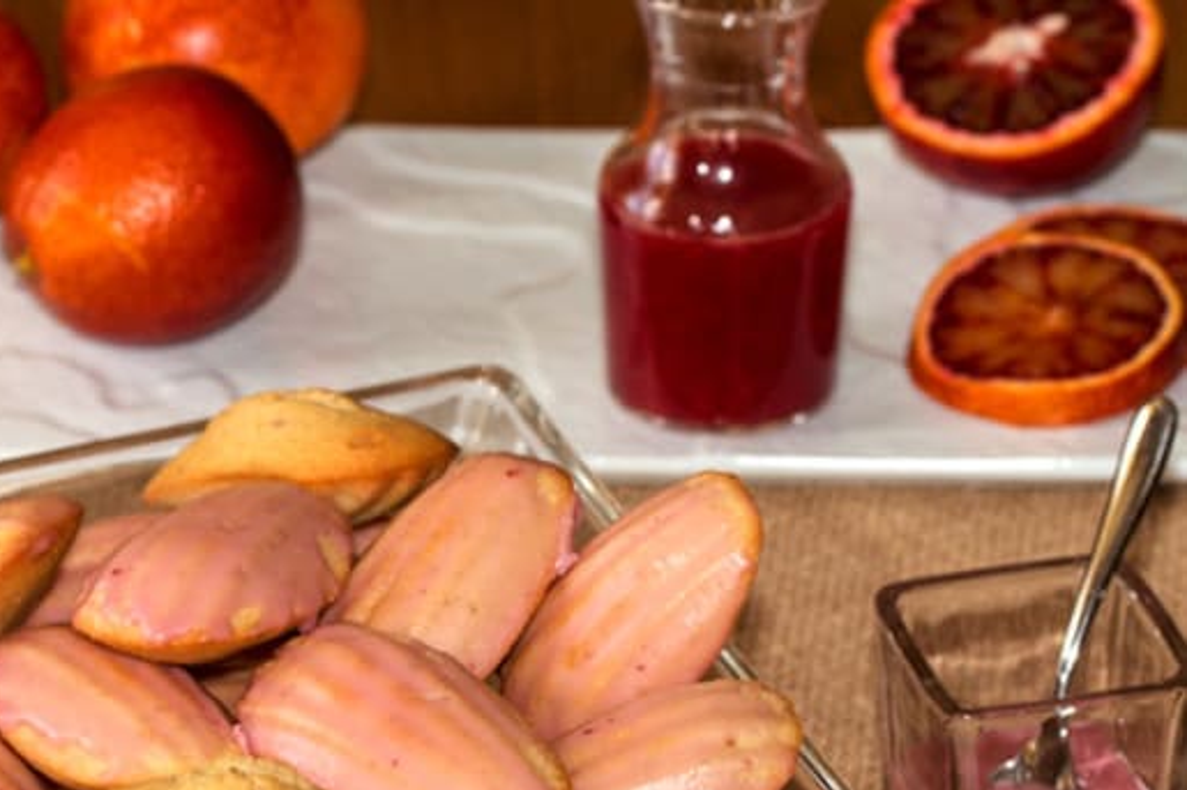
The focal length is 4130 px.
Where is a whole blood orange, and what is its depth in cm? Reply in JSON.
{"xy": [155, 206], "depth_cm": 99.0}
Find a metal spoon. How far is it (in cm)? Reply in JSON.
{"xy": [1093, 586], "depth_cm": 83.5}
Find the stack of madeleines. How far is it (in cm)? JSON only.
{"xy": [275, 694], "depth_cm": 75.7}
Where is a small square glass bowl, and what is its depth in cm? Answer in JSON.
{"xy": [996, 710], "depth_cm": 79.5}
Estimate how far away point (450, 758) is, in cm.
74.4
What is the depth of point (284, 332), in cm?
103.6
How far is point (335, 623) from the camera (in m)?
0.79
